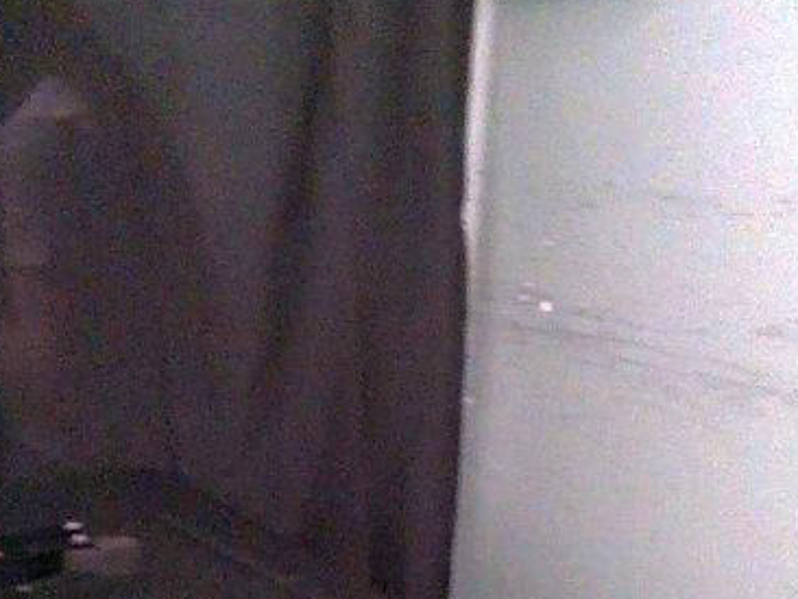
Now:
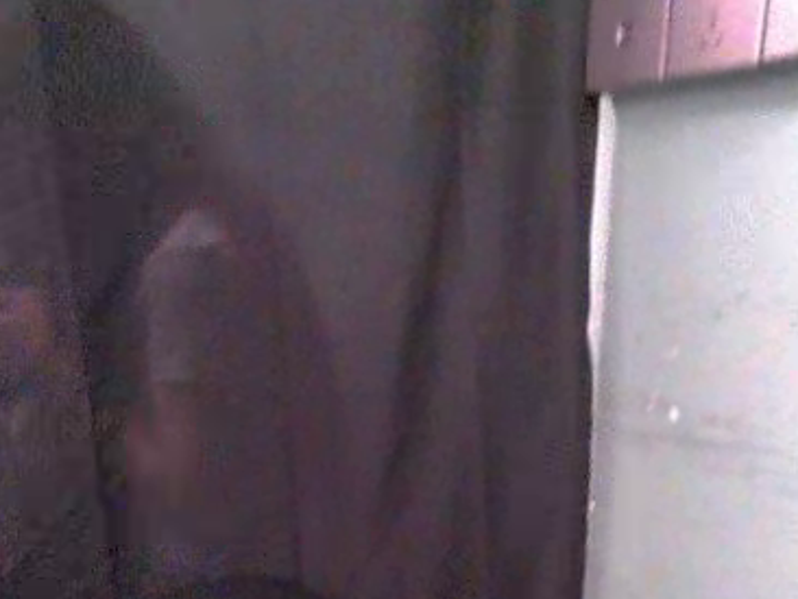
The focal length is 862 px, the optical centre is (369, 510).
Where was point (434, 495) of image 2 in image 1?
[311, 388]
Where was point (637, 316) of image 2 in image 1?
[513, 206]
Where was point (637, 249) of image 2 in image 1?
[513, 135]
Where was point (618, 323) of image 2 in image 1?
[493, 212]
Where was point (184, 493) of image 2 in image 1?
[48, 383]
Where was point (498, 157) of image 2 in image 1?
[372, 31]
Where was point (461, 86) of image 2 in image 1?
out of view
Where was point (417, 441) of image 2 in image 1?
[293, 331]
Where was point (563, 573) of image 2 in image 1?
[439, 467]
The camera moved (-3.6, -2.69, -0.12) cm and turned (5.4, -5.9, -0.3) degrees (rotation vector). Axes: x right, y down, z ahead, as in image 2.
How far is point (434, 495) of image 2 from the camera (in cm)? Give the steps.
Same point in image 1: (311, 388)
Lens distortion: small
With the camera's turn undone = (311, 388) rotated by (-5.4, 5.9, 0.3) degrees = (400, 470)
Parallax in x = 400 - 434 = -34 px
Pixels from centre = 400 - 369 = 31 px
Depth = (focal length * move right - pixels from centre * move ahead) / parallax = (862 * (-3.6) - 31 * (-0.12)) / (-34) = (-3103.2 - (-3.72)) / (-34) = -3099.48 / (-34) = 91.2 cm
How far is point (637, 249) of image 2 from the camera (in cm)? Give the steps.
Same point in image 1: (513, 135)
Lens distortion: small
With the camera's turn undone = (513, 135) rotated by (-5.4, 5.9, 0.3) degrees = (601, 222)
Parallax in x = 601 - 637 = -36 px
Pixels from centre = 601 - 369 = 232 px
Depth = (focal length * move right - pixels from centre * move ahead) / parallax = (862 * (-3.6) - 232 * (-0.12)) / (-36) = (-3103.2 - (-27.84)) / (-36) = -3075.36 / (-36) = 85.4 cm
